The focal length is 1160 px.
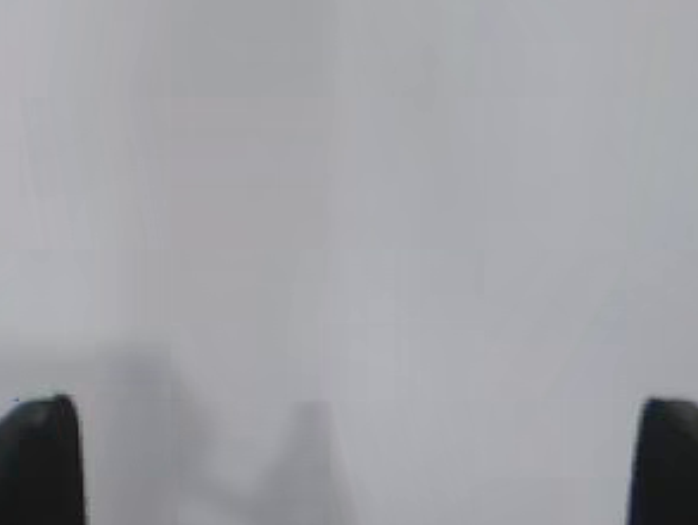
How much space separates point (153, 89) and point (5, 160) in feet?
0.16

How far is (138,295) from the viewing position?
12.76 inches

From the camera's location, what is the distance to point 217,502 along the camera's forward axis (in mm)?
297

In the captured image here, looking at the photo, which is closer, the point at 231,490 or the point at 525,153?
the point at 231,490

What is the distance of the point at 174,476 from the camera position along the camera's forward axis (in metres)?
0.30

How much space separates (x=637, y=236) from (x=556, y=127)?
0.04 metres

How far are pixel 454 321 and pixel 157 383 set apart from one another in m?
0.08

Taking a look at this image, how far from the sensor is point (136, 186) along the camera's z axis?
34.1cm

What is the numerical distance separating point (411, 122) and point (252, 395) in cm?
9.7

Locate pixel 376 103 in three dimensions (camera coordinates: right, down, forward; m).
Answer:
(0.008, -0.048, 0.352)

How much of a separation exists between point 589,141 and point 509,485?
0.11 metres

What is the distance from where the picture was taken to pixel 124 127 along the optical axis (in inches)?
13.80

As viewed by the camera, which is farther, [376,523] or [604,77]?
[604,77]

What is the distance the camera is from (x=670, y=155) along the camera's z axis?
0.34 m

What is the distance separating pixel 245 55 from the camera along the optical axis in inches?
14.27

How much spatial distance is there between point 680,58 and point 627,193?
5.3cm

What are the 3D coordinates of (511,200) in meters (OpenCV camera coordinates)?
(0.047, -0.018, 0.335)

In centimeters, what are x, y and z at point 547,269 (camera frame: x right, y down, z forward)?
(5.5, 0.2, 32.5)

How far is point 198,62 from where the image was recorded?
1.186 ft

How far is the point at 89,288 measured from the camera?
326mm

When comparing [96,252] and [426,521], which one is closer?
[426,521]
